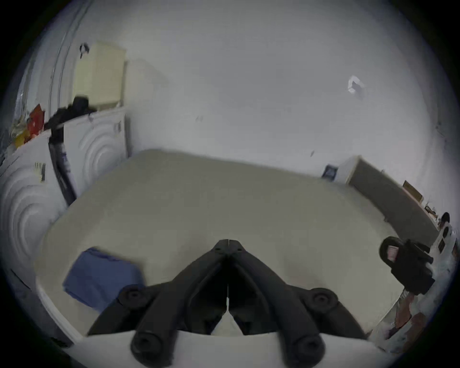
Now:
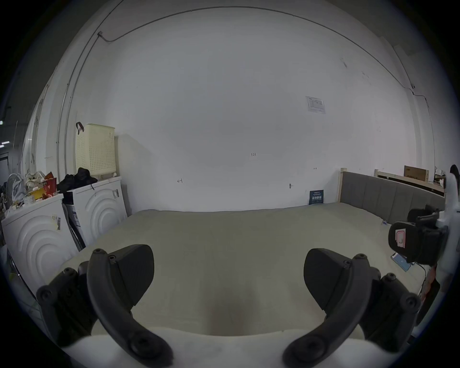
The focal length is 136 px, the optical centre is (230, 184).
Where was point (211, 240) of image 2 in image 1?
[240, 193]
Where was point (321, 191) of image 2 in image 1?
[336, 169]
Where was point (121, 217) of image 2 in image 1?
[121, 158]
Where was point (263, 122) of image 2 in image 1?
[306, 82]
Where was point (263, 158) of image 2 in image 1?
[296, 118]
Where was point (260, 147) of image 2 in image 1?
[296, 106]
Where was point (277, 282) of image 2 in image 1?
[316, 249]
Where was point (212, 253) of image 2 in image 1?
[247, 208]
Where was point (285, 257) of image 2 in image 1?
[317, 225]
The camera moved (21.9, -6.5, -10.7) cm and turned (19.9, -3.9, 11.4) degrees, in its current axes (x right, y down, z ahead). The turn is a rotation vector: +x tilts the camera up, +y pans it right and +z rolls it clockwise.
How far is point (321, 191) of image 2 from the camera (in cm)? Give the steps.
Same point in image 1: (336, 169)
Lens distortion: too large to triangulate
Depth ≈ 115.6 cm
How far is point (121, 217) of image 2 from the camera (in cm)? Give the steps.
Same point in image 1: (121, 158)
Lens distortion: too large to triangulate
Depth ≈ 97.3 cm
